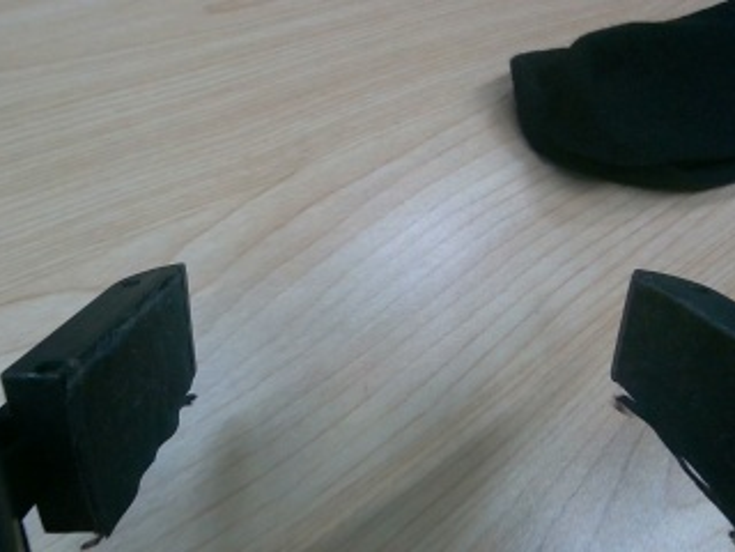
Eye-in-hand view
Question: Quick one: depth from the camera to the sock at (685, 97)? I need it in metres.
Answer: 0.188

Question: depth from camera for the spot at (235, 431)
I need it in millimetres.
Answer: 115

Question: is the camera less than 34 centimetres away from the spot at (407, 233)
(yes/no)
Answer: Yes.

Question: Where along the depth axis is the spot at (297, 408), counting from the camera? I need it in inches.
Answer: 4.7

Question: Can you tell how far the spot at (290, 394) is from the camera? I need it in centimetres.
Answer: 12.1

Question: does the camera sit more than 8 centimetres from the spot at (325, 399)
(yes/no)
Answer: Yes.

